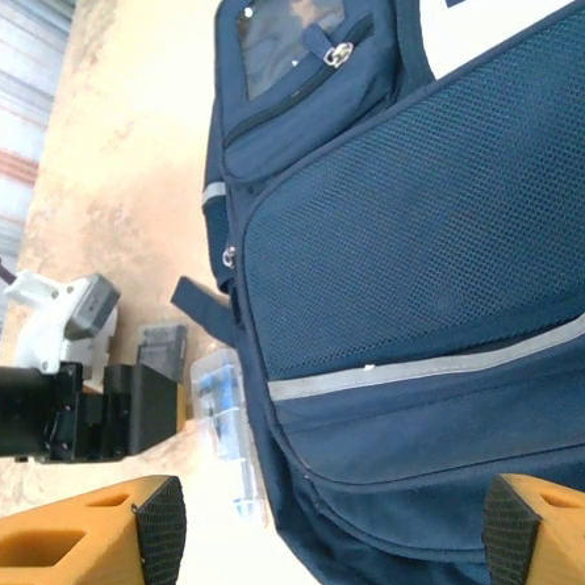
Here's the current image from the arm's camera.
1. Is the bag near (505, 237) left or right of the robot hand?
right
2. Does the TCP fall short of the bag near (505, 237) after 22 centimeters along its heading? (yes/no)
No
